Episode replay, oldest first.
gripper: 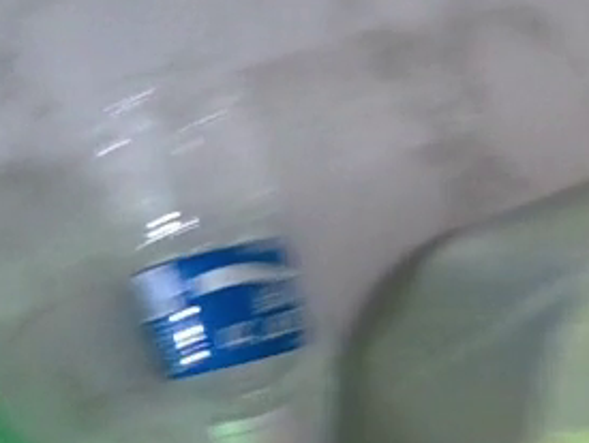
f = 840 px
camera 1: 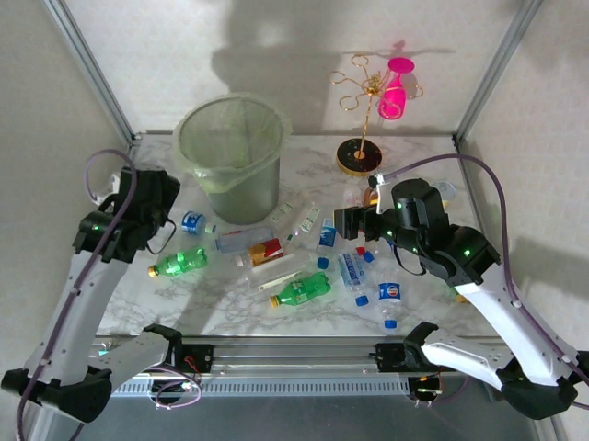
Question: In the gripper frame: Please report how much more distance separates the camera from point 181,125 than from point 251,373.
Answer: approximately 6.5 cm

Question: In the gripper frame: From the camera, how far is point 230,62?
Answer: approximately 41.4 cm

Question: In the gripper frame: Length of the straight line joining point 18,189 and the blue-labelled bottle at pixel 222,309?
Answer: approximately 10.1 cm

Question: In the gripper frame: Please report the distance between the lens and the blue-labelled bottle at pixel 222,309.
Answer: approximately 32.5 cm

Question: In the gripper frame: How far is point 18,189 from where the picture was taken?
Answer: approximately 36.1 cm

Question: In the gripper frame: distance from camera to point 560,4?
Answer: approximately 52.5 cm

